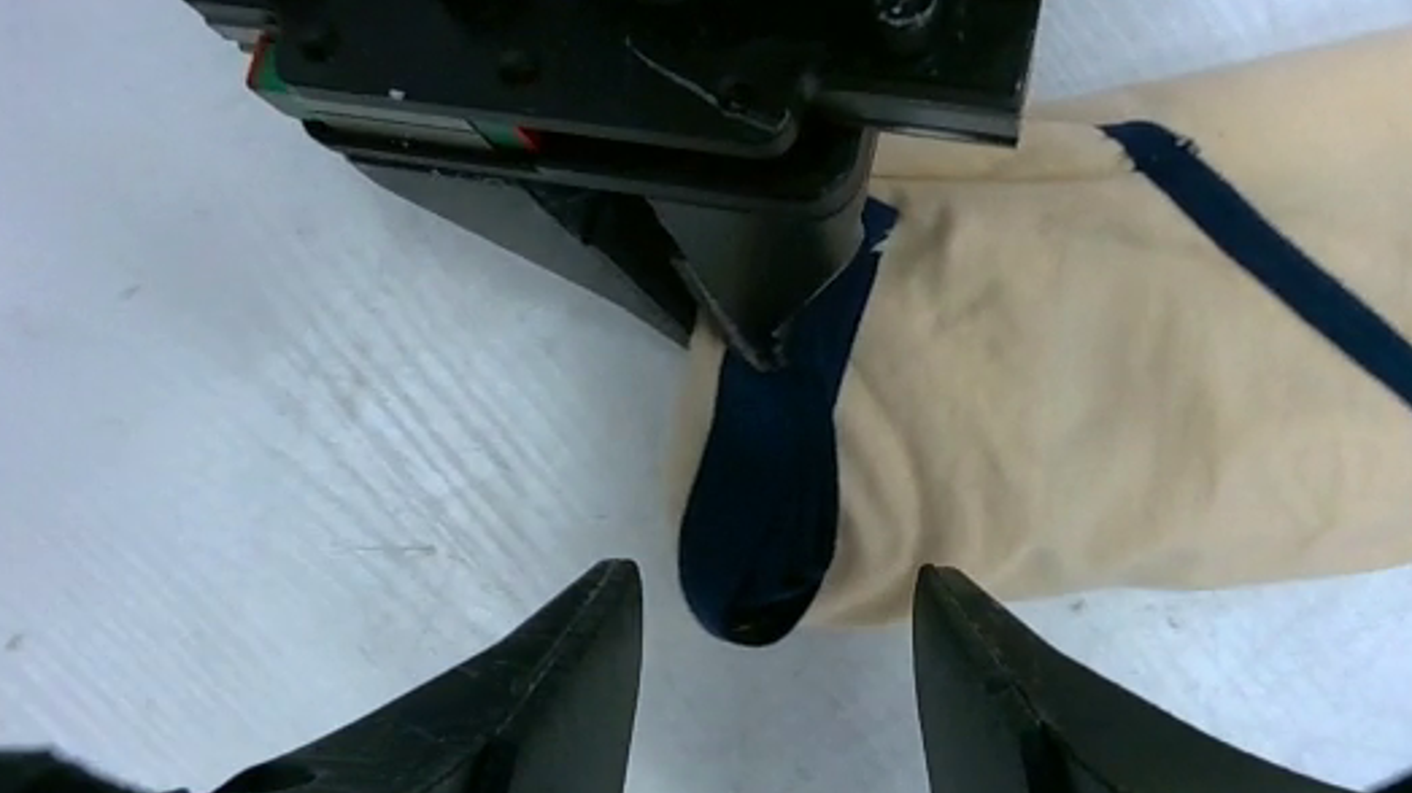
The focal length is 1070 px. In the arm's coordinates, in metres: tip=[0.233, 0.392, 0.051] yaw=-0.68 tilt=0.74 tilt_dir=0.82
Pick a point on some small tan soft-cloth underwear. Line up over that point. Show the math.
Small tan soft-cloth underwear: at (1092, 397)
Going straight down, the gripper lands at: (747, 526)
Gap right in the image ≈ 0.063 m
Gap up in the image ≈ 0.020 m
Image right, in the arm's axes = (cos(yaw), sin(yaw)) = (cos(-0.68), sin(-0.68)) = (0.778, -0.629)
Image up, in the arm's axes = (-sin(yaw), cos(yaw)) = (0.629, 0.778)
Move = gap right · image right + gap up · image up = 0.063 · (0.778, -0.629) + 0.020 · (0.629, 0.778) = (0.062, -0.024) m
Target = tip + move = (0.233, 0.392) + (0.062, -0.024) = (0.295, 0.368) m
Distance to move = √(0.062² + (-0.024)²) = 0.066 m
Lined up already (within 0.02 m)? 0.066 ≥ 0.02, so no
